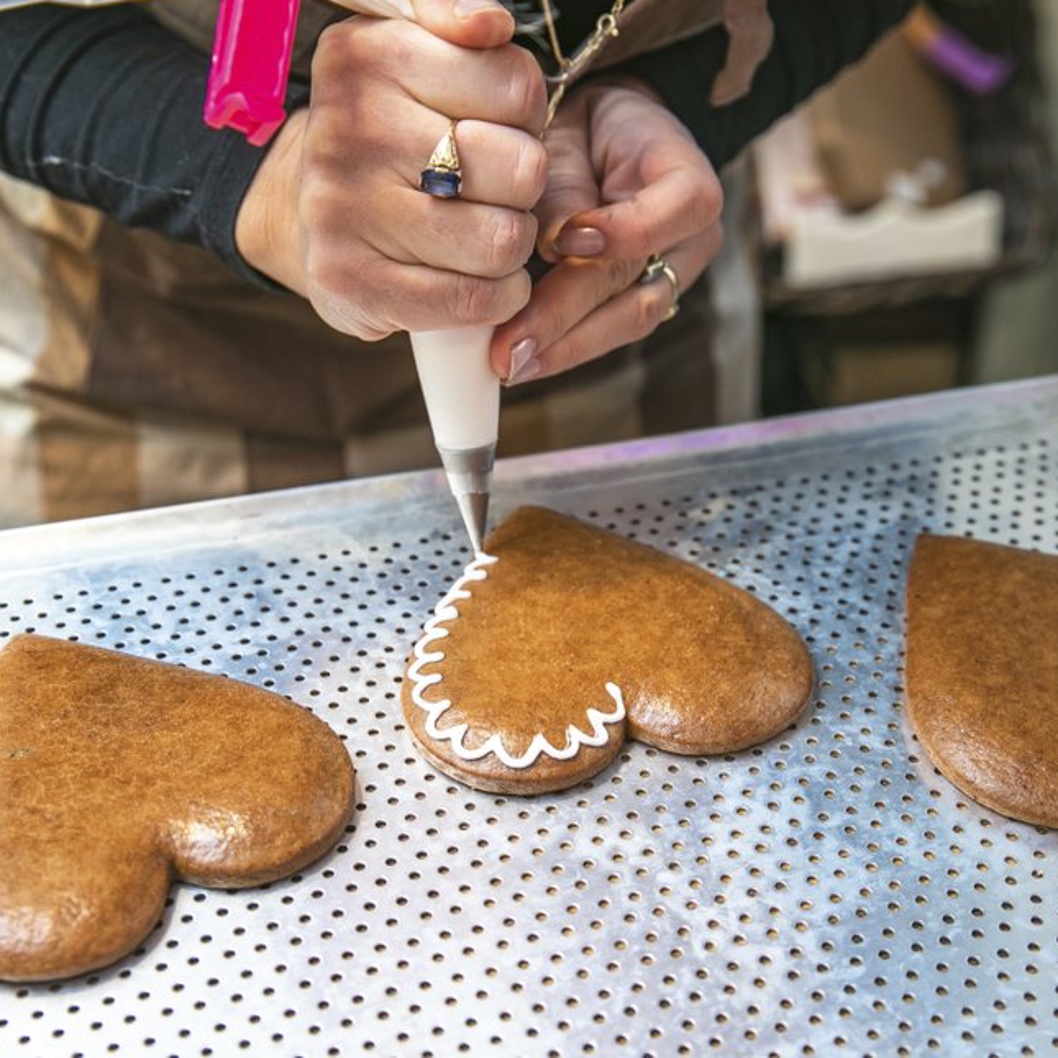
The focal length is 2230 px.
From this vantage point, how far off is the heart-shaped cookie seen at (109,806), in cm? Reply in plain English.
Answer: In this image, the depth of the heart-shaped cookie seen at (109,806) is roughly 63.9 cm.
Determine whether the metal piping tip seen at (471,486) is located at a distance greater than 30 cm from the camera. Yes or no?
Answer: Yes
Please report the distance between the lens and the spot at (99,358). In cm, please. Reply in plain English.
Answer: From the viewpoint of this photo, the spot at (99,358) is 84.7 cm away.
Guess how far the spot at (550,348) is from the lens. In cm, please. Reply in plain English.
Answer: In camera coordinates, the spot at (550,348) has a depth of 70.6 cm.
